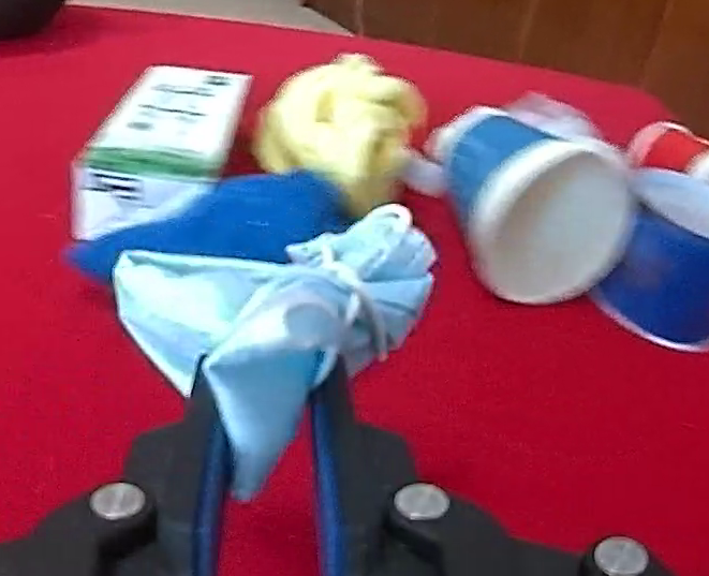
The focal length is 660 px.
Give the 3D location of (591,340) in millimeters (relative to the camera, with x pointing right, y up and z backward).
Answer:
(102, -24, -269)

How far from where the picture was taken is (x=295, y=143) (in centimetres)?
30.0

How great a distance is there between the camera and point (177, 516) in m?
0.075

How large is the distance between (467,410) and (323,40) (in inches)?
16.54

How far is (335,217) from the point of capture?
242mm

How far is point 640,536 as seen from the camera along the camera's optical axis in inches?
7.49

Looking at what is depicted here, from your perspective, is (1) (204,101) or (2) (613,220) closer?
(2) (613,220)

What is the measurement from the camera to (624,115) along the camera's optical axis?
541mm

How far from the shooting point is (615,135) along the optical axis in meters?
0.485

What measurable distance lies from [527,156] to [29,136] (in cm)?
25.6

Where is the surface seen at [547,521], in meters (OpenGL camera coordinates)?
(0.062, -0.074, -0.192)

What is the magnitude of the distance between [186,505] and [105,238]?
17.7 cm

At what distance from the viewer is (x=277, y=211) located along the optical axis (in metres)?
0.222

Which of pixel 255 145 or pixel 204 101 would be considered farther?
pixel 255 145

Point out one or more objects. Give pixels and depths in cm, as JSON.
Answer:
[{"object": "yellow cloth", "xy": [341, 123], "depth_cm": 28.7}, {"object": "blue cloth", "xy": [223, 225], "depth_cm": 21.9}, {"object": "green-white box", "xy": [164, 145], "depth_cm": 25.9}, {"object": "tipped blue paper cup", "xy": [534, 209], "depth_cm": 25.9}, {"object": "crumpled light-blue face mask", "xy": [287, 306], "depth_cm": 11.5}]

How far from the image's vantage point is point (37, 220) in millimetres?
263

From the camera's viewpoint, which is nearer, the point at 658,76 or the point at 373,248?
the point at 373,248

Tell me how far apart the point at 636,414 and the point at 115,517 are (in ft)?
0.707
